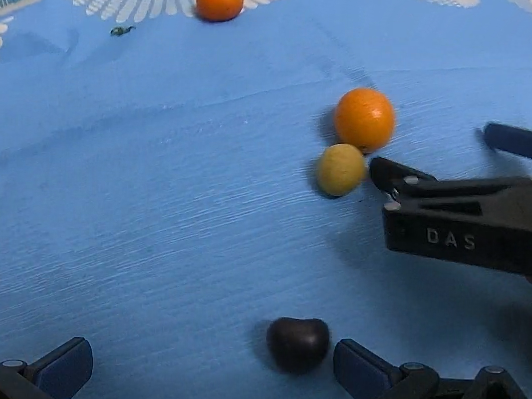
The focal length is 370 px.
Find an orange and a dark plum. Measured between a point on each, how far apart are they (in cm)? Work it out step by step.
Orange: pixel (365, 119), depth ≈ 18.4 cm
Dark plum: pixel (298, 344), depth ≈ 13.9 cm
Gap in the image plane ≈ 12.0 cm
Depth gap = 18.4 - 13.9 = 4.5 cm
Straight-line distance = √(gap in the image plane² + depth gap²) = √(12.0² + 4.5²) = 12.8 cm
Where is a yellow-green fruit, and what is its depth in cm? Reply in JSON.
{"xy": [341, 169], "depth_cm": 17.7}
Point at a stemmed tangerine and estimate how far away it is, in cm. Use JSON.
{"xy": [219, 2], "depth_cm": 24.5}
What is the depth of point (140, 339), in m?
0.16
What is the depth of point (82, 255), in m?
0.18
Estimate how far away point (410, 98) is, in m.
0.22
